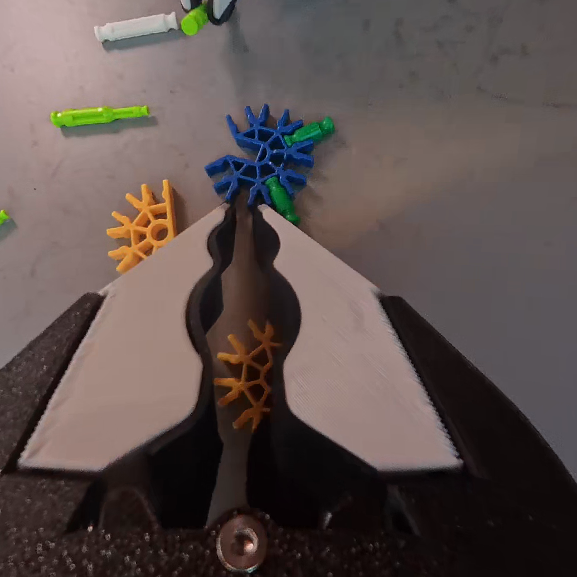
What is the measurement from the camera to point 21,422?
0.07 meters

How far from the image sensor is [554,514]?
0.07 metres

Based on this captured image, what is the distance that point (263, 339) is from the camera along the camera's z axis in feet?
0.46

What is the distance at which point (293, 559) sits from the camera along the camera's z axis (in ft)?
0.17

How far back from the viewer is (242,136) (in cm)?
15.2

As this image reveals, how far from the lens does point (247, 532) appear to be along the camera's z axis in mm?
57

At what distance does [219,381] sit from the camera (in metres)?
0.14

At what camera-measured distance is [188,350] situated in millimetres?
82

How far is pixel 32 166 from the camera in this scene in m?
0.16
